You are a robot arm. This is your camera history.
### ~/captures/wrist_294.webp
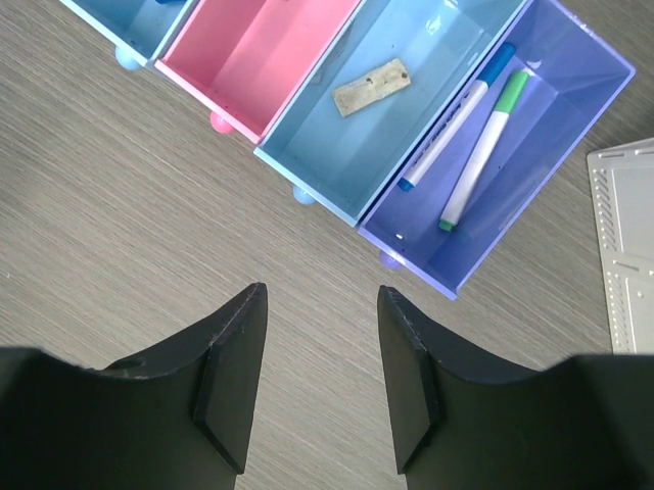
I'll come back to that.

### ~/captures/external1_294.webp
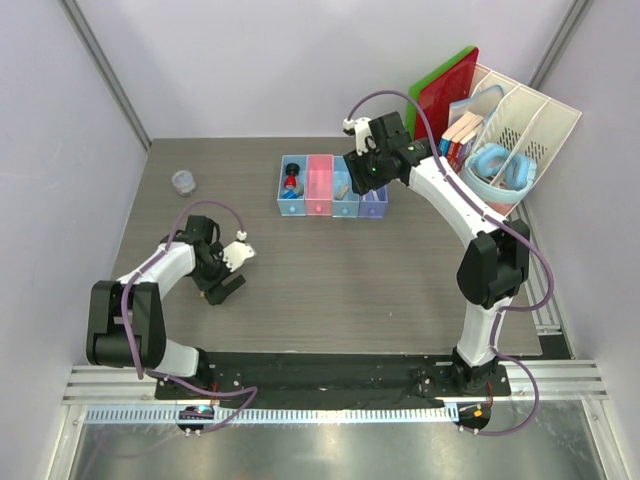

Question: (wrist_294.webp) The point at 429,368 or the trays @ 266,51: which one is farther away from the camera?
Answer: the trays @ 266,51

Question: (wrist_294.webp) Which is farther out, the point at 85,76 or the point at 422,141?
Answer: the point at 85,76

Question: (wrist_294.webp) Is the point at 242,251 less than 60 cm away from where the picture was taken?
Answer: yes

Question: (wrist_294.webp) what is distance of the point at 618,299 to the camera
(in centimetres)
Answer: 30.1 cm

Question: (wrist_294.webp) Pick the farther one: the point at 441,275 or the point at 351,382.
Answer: the point at 351,382

